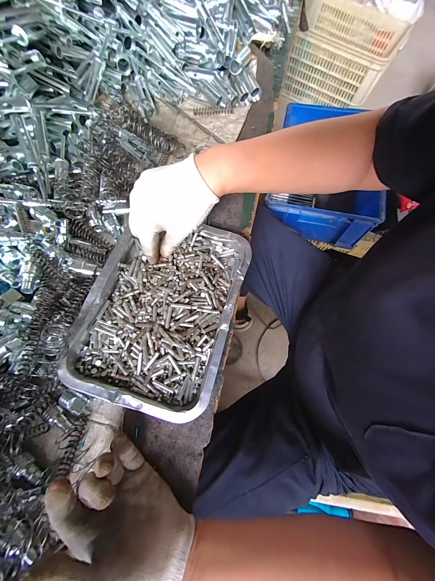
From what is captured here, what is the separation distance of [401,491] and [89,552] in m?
0.27

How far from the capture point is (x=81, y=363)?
0.27 m

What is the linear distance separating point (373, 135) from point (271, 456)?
1.517ft

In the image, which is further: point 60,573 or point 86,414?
point 86,414

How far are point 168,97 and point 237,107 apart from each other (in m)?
0.14

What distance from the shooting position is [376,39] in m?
1.22

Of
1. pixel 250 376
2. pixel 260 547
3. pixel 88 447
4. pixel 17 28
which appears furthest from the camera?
pixel 250 376

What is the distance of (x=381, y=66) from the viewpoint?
1.03 metres

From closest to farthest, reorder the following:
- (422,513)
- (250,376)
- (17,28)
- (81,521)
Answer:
1. (422,513)
2. (81,521)
3. (17,28)
4. (250,376)

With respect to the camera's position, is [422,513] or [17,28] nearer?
[422,513]

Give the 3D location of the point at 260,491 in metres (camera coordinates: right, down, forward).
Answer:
(0.065, 0.303, 0.337)

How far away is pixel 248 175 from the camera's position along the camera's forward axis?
9.53 inches

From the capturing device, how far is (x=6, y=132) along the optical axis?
14.67 inches

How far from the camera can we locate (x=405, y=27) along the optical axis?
1.06m

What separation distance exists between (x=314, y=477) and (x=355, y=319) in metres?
0.29

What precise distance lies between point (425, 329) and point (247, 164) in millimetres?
221

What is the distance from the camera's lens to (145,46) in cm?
43.4

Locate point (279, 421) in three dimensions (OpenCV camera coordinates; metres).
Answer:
(0.110, 0.231, 0.395)

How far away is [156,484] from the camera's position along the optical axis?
23.6cm

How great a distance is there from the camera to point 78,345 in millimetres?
274

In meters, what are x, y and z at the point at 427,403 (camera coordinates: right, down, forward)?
(0.159, 0.085, 0.169)

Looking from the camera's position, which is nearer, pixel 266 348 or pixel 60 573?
pixel 60 573

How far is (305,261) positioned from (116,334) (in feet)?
1.28
